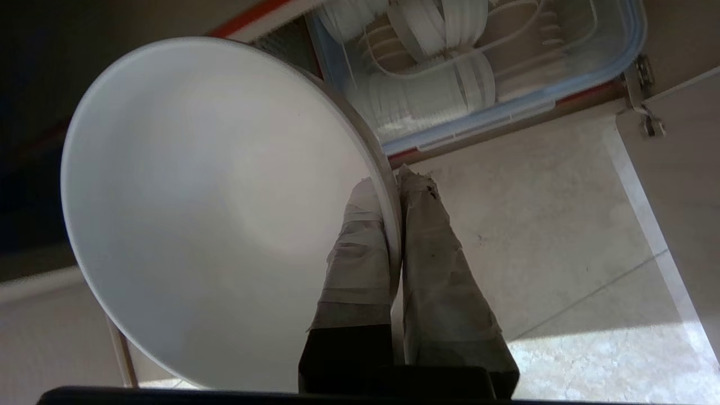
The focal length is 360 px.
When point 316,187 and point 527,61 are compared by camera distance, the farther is point 527,61.
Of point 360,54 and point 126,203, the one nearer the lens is point 126,203.
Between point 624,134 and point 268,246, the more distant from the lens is point 624,134.
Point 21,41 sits 31.5 cm from the camera.
